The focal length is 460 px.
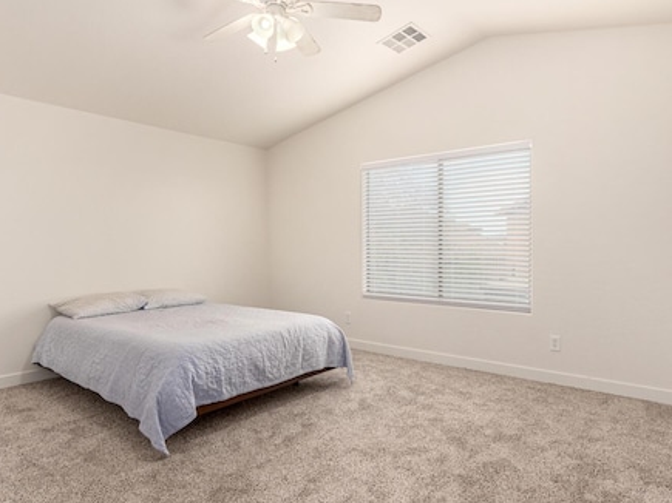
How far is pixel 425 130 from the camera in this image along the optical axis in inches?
177

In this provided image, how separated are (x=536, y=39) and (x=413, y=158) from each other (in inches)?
55.9

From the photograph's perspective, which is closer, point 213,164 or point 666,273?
point 666,273

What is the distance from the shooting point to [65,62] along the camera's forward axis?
3.33 m

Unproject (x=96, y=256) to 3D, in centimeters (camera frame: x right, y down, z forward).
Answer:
(-218, 5, 417)

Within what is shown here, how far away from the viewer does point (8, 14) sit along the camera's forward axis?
9.06ft

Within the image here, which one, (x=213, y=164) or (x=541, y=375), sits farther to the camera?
(x=213, y=164)

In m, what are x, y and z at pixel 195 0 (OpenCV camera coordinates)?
(-0.90, -1.60, 2.95)

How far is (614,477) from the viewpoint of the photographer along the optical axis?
229 cm

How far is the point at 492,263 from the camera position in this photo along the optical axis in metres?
4.16

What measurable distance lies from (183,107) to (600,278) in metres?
3.85

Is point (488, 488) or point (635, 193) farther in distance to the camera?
point (635, 193)

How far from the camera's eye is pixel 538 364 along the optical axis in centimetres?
388

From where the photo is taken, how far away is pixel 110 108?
4.11 m

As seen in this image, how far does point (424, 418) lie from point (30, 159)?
3657 mm

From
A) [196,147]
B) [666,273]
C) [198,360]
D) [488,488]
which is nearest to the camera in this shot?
[488,488]

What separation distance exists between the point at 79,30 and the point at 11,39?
44cm

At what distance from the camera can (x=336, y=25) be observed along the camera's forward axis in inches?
136

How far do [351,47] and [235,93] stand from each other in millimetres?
1153

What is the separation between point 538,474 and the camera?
2319mm

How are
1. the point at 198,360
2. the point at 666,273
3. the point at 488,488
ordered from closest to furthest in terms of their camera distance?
the point at 488,488 → the point at 198,360 → the point at 666,273

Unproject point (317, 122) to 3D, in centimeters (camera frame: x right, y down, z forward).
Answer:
(-22, -146, 525)

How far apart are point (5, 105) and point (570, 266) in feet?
15.2
